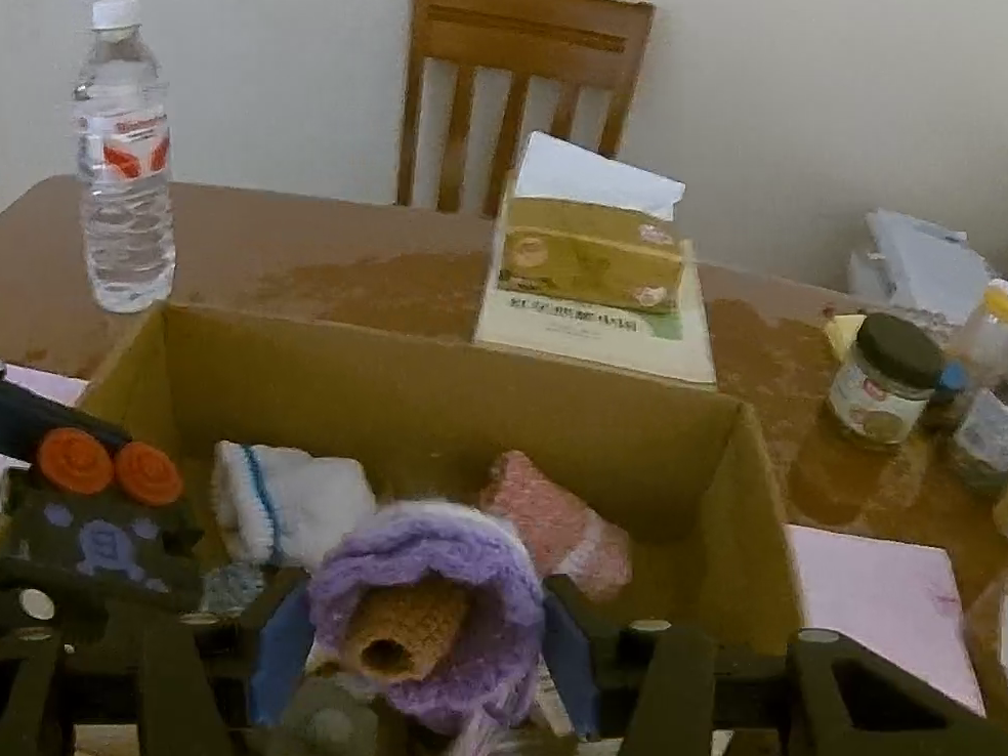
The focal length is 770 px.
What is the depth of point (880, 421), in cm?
46.6
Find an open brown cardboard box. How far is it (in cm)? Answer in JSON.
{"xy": [455, 386], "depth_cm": 35.2}
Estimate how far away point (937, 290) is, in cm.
94.4
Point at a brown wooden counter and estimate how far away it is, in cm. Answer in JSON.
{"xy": [352, 268], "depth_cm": 58.4}
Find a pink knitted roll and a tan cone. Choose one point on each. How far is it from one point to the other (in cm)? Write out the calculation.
Pink knitted roll: at (552, 519), depth ≈ 33.4 cm
Tan cone: at (429, 612), depth ≈ 12.7 cm
Gap across the image ≈ 5.7 cm
Depth gap = 33.4 - 12.7 = 20.7 cm
Straight-line distance = √(gap across the image² + depth gap²) = √(5.7² + 20.7²) = 21.5 cm
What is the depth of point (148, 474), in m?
0.186
